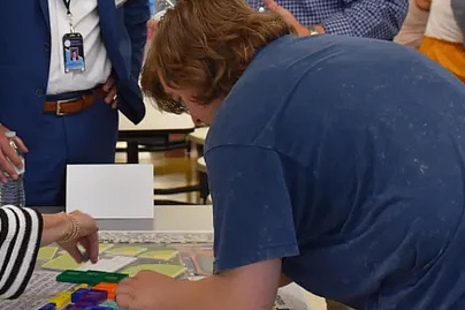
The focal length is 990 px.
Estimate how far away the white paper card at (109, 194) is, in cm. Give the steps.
Edges: (65, 191), (153, 190)
Real size ≈ 19.5 cm
Apparent size = √((153 − 65)² + (191 − 190)²) = 88 px
Depth = focal length × real size ÷ apparent size = 990 × 19.5 ÷ 88 = 219.4 cm
